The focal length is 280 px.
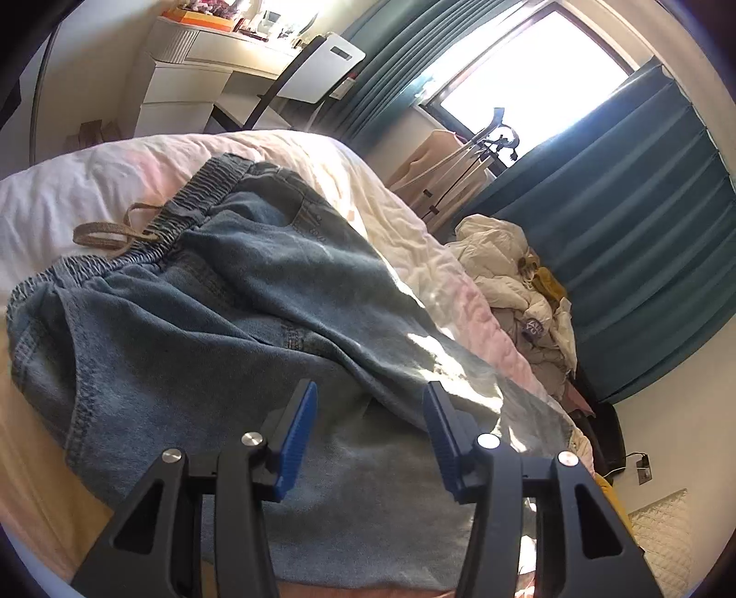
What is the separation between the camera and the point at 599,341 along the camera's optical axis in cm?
129.8

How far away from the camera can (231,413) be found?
0.158m

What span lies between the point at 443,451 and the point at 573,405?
1679 millimetres

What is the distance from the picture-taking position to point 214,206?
0.231 metres

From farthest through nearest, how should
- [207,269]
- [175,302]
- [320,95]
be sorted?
[320,95] → [207,269] → [175,302]

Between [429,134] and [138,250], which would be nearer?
[138,250]

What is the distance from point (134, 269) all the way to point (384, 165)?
1.622 meters

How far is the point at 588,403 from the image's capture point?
135.5 centimetres

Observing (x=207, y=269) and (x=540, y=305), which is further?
(x=540, y=305)

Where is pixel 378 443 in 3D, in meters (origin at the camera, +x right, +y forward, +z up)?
(0.011, 0.243, -0.122)

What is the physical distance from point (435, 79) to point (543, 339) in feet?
4.995

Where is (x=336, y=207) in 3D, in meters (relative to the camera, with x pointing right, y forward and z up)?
(-0.045, 0.402, 0.159)

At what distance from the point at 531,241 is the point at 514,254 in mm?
310

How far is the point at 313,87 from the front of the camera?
89.1cm

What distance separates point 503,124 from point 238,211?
4.196 feet

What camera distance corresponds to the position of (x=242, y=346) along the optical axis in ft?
0.569

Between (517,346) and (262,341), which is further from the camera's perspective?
(517,346)

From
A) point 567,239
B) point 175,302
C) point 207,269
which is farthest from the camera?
point 567,239

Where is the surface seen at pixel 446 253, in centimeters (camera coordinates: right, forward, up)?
(17.0, 57.2, 12.7)

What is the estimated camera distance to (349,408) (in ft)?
0.788

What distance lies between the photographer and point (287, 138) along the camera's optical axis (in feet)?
1.307

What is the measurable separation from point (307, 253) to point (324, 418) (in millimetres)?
148

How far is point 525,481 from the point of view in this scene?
61 mm
